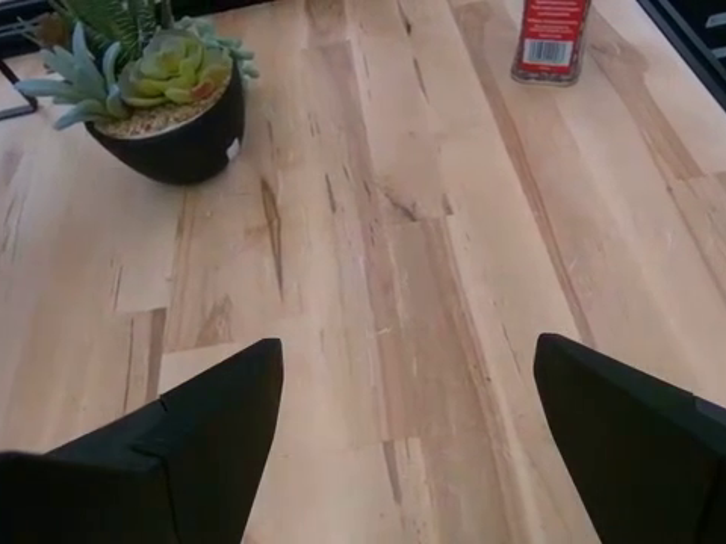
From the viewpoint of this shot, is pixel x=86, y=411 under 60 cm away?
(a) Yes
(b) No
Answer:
(a)
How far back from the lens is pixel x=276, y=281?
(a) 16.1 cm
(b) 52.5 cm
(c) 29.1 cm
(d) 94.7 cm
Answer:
(c)
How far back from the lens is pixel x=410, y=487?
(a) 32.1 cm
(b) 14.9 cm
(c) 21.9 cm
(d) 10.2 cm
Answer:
(c)
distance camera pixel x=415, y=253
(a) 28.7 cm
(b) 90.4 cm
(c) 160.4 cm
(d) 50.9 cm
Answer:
(a)
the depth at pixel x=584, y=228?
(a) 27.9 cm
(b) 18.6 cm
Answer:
(a)
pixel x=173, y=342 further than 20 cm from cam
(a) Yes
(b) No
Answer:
(a)
